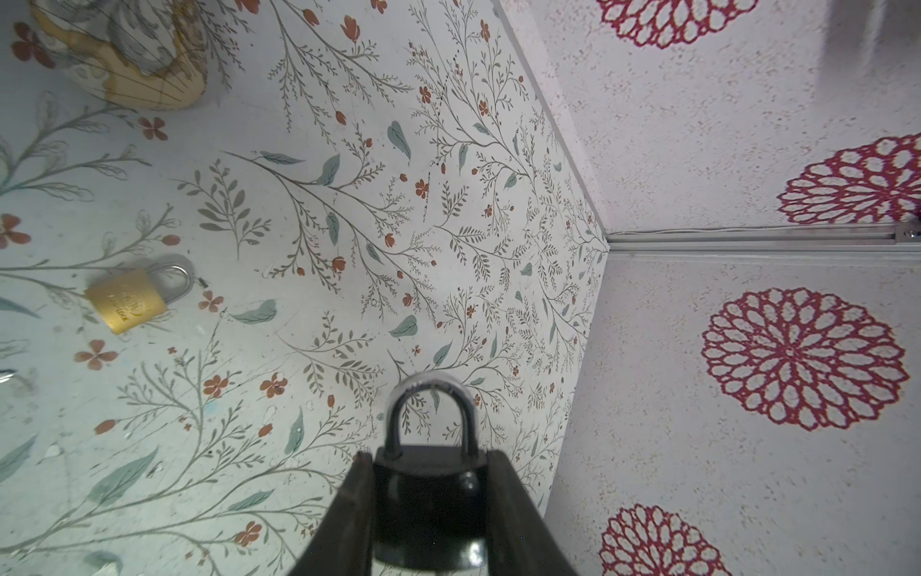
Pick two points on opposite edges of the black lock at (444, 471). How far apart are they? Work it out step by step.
True size ~ 2.9 cm
Edges: (373, 471), (486, 472)
Size in the image = sqrt((486 - 373)**2 + (472 - 471)**2) = 113 px
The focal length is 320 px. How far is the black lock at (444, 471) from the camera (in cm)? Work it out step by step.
Depth = focal length * true size / size in the image = 320 * 2.9 / 113 = 8.2 cm
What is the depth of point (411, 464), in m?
0.08
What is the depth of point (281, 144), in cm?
22.0
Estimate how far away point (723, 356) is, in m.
0.55
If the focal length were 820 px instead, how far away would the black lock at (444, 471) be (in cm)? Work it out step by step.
Depth = focal length * true size / size in the image = 820 * 2.9 / 113 = 21.0 cm
